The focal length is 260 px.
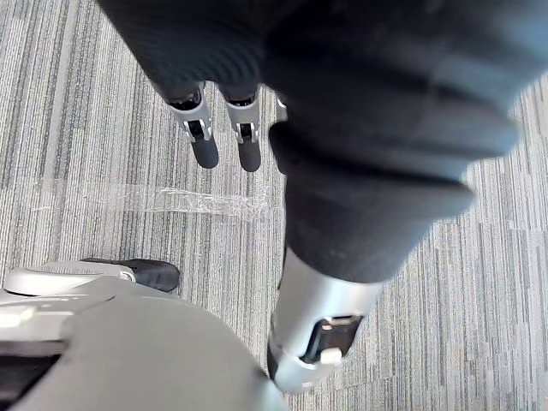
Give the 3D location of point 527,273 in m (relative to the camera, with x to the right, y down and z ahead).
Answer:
(1.063, 0.263, 1.126)

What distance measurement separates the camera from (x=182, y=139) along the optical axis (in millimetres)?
557

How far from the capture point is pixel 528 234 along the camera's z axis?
3.794ft

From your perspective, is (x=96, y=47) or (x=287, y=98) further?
(x=96, y=47)

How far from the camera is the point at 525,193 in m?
1.171

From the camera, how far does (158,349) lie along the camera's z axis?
8.6cm

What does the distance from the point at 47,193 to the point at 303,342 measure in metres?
0.569

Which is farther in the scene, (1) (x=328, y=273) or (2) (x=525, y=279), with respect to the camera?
(2) (x=525, y=279)

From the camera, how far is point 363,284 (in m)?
0.066

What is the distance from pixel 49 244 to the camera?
1.502 feet

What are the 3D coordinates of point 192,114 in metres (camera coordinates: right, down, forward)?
(-0.047, -0.052, 0.137)

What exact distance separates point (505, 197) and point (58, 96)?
1491 mm

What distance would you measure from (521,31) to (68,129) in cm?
63.0

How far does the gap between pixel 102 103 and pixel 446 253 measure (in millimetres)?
1044

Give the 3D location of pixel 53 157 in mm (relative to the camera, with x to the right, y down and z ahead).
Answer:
(-413, -99, 468)

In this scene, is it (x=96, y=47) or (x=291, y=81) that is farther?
(x=96, y=47)

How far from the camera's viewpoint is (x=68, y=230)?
1.542 feet

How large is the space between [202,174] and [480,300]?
106.0cm

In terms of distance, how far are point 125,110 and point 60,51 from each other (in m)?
0.147

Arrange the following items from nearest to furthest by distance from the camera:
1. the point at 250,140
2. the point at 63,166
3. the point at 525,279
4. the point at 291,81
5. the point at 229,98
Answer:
1. the point at 291,81
2. the point at 229,98
3. the point at 250,140
4. the point at 63,166
5. the point at 525,279

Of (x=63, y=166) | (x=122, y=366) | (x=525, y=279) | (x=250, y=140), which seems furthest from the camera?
(x=525, y=279)

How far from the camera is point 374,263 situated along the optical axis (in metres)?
0.060

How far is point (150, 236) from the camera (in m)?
0.518
